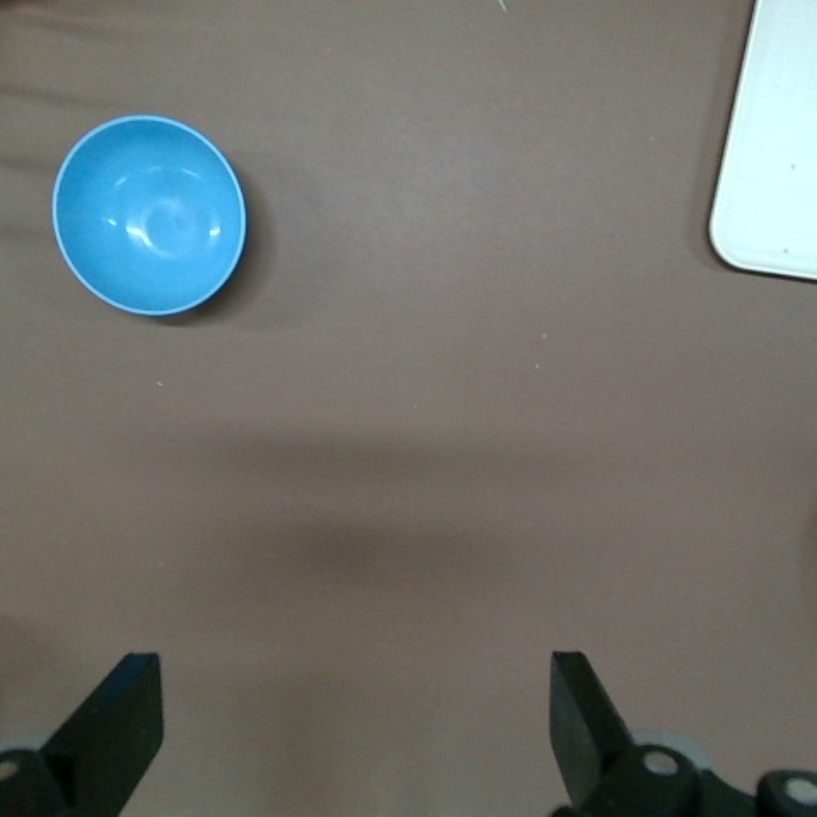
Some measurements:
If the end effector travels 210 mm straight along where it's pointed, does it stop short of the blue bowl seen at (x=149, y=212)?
Yes.
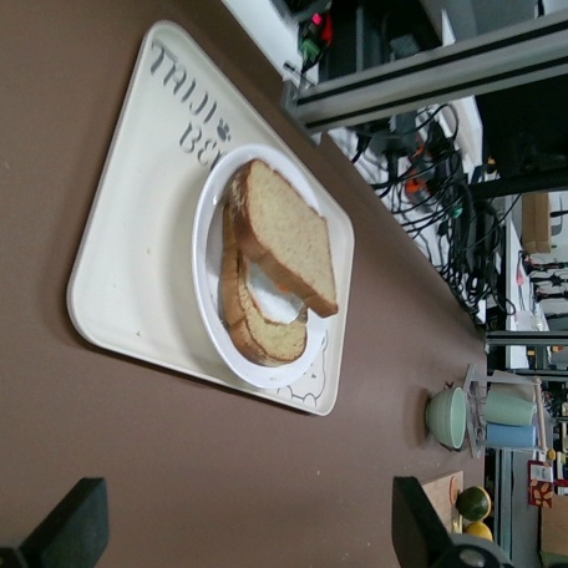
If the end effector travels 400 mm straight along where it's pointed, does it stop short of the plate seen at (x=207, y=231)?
No.
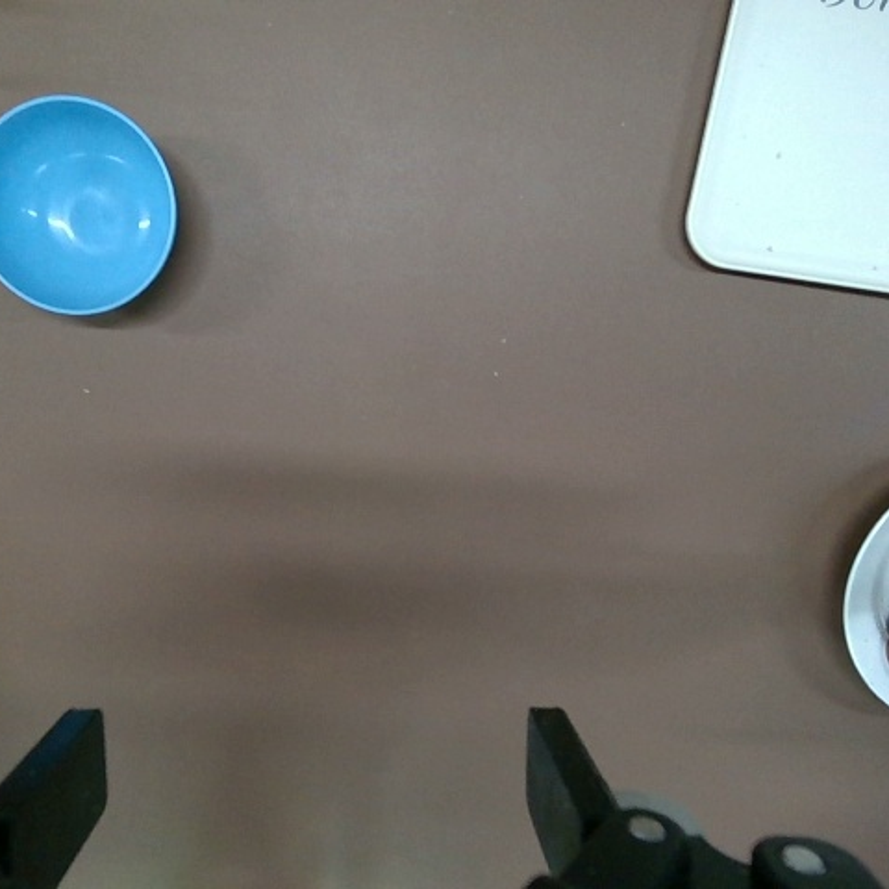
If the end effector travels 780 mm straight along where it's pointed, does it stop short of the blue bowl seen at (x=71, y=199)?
No.
